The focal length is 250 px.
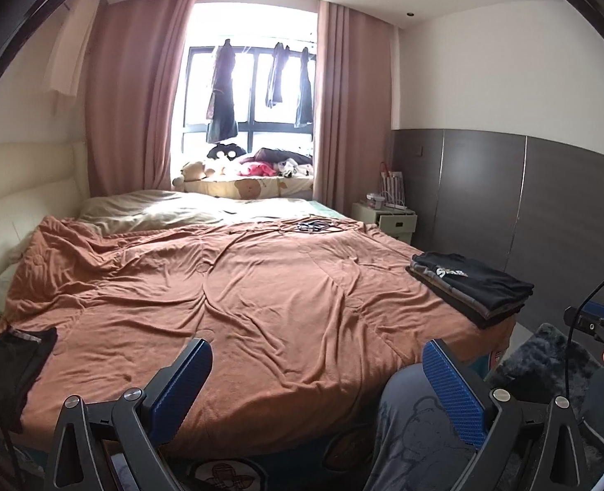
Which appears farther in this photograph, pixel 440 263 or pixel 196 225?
pixel 196 225

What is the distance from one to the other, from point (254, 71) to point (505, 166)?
7.427 feet

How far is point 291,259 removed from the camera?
0.87 metres

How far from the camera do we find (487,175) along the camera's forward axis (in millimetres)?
1295

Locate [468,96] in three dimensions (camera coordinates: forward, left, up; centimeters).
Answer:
(131.4, -117.6, 111.7)

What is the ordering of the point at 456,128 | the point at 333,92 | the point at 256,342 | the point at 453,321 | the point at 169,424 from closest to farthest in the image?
the point at 169,424 → the point at 256,342 → the point at 453,321 → the point at 456,128 → the point at 333,92

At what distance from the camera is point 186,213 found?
4.048ft

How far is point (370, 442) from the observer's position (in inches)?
15.85

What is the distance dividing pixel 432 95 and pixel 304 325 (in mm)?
2108

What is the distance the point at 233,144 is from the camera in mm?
2333

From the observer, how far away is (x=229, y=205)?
160.0 cm

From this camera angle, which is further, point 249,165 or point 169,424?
point 249,165

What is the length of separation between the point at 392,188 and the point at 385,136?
0.52m

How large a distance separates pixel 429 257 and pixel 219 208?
1196 mm

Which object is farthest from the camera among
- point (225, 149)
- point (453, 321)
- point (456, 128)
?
point (225, 149)

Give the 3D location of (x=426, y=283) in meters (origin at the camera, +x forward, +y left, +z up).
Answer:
(0.701, -0.377, -0.111)

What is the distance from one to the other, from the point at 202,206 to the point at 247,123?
1388 mm

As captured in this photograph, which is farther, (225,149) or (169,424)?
(225,149)

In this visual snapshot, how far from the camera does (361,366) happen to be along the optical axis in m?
0.39

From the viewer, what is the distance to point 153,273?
735 millimetres

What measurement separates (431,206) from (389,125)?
0.88 metres

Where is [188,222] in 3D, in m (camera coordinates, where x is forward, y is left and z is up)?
(1.190, 0.572, 0.123)

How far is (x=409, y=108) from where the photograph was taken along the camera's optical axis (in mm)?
1911
